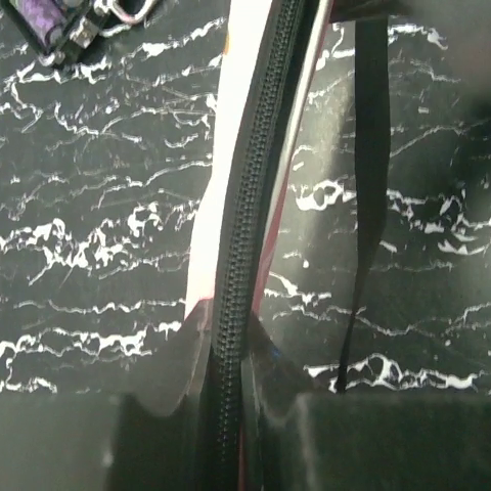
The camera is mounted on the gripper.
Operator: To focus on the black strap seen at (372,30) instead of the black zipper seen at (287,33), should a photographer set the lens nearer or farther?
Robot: farther
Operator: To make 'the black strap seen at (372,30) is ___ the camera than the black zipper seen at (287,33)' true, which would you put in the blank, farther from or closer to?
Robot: farther from
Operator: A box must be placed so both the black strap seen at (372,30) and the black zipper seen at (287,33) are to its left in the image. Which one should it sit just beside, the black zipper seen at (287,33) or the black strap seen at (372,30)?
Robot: the black strap
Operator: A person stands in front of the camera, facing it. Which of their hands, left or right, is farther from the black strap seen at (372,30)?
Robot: right
